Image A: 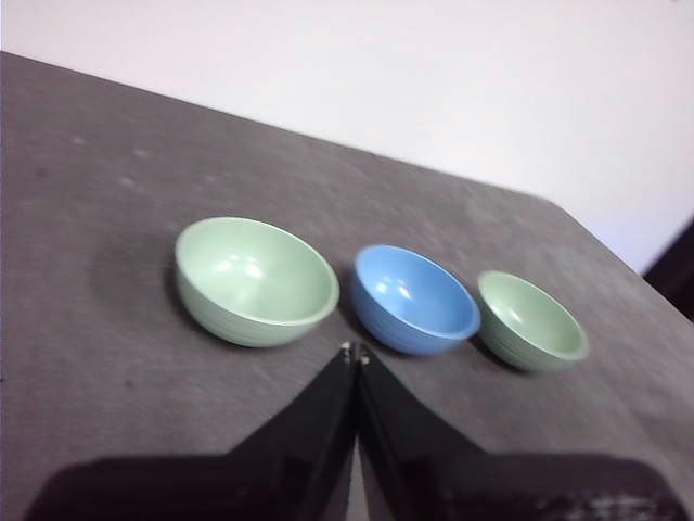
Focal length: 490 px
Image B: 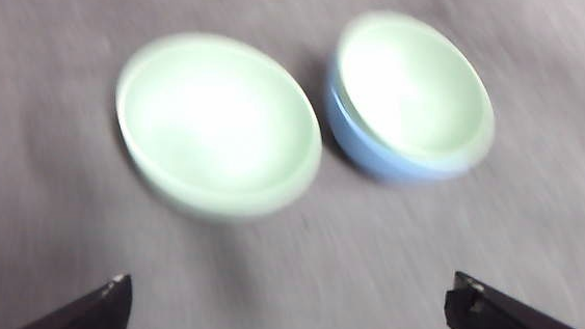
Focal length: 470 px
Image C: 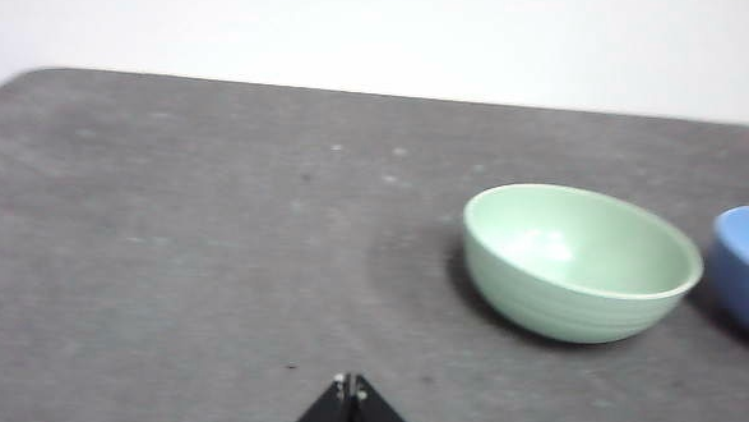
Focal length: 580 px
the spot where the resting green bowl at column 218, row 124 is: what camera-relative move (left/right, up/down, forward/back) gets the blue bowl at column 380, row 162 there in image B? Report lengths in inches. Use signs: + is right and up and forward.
(-5.0, +1.2, +0.2)
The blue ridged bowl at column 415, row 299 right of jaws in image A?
Yes
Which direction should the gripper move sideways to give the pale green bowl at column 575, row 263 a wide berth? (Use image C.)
left
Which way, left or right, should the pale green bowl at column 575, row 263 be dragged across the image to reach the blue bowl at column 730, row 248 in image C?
right
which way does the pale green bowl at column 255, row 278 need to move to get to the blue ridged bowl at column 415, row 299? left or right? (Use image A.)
right
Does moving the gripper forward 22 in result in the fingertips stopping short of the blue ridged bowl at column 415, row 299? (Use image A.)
No
